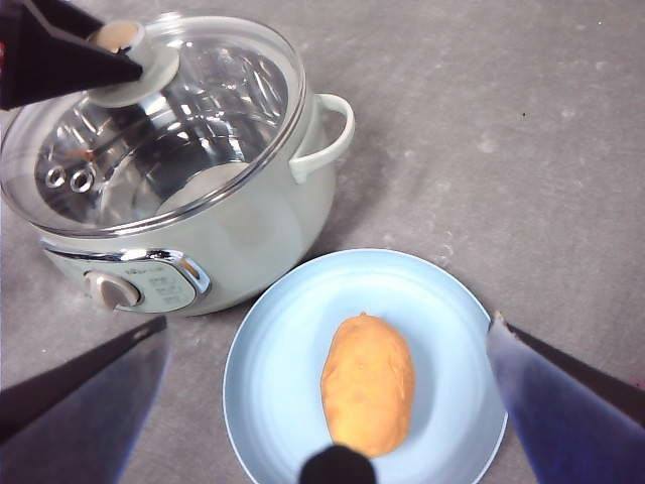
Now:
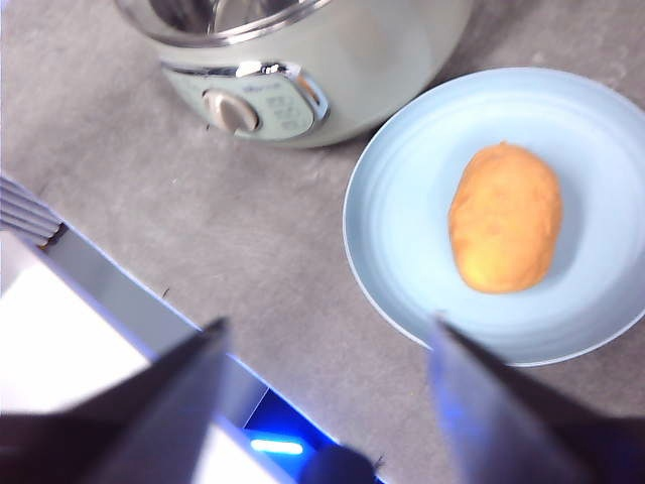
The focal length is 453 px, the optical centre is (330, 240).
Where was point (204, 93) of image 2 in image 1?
[85, 273]
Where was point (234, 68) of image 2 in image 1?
[119, 254]
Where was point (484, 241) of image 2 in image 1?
[351, 409]
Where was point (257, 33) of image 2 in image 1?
[146, 228]
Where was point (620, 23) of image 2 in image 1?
[446, 213]
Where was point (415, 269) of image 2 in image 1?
[295, 436]
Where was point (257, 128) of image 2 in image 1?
[138, 303]
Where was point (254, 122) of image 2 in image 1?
[135, 298]
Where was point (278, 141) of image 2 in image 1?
[159, 313]
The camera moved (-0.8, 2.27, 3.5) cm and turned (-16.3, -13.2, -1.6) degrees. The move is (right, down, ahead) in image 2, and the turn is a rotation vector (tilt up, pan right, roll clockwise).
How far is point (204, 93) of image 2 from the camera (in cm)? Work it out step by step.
Match in image 1: (85, 273)
Lens distortion: small
Without the rotation = (85, 273) rotated by (16.3, 13.2, 1.6) degrees = (205, 140)
Disparity in y = 140 − 93 = 47 px
Pixels from centre = 140 − 240 = -100 px
Depth = (focal length × move down − pixels from centre × move ahead) ÷ disparity = (453 × 2.27 − (-100) × 3.5) ÷ 47 = (1028.31 − (-350)) ÷ 47 = 1378.31 ÷ 47 = 29.3 cm
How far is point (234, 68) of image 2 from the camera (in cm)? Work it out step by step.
Match in image 1: (119, 254)
Lens distortion: small
Without the rotation = (119, 254) rotated by (16.3, 13.2, 1.6) degrees = (233, 122)
Disparity in y = 122 − 68 = 54 px
Pixels from centre = 122 − 240 = -118 px
Depth = (focal length × move down − pixels from centre × move ahead) ÷ disparity = (453 × 2.27 − (-118) × 3.5) ÷ 54 = (1028.31 − (-413)) ÷ 54 = 1441.31 ÷ 54 = 26.7 cm
